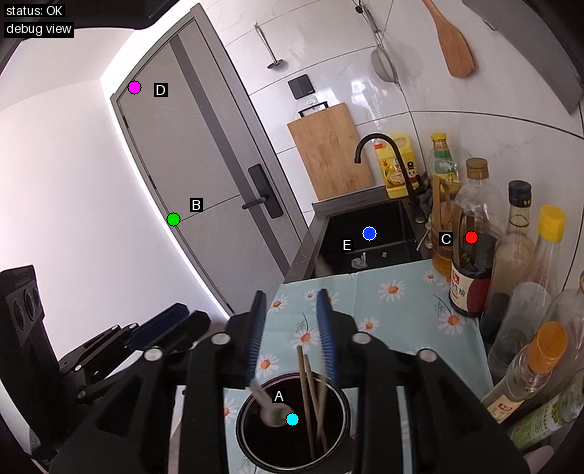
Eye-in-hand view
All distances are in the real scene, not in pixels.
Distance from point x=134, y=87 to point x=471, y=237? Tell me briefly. Somewhere around 168.6 centimetres.
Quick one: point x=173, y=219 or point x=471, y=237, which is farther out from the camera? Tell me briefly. Point x=173, y=219, it's more distant.
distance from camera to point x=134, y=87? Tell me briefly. Close to 88.5 centimetres.
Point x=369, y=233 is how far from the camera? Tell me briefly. Its depth is about 89.4 centimetres.
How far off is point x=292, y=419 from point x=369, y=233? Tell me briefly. That's roughly 82.0 centimetres.
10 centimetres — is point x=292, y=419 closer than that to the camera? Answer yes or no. no
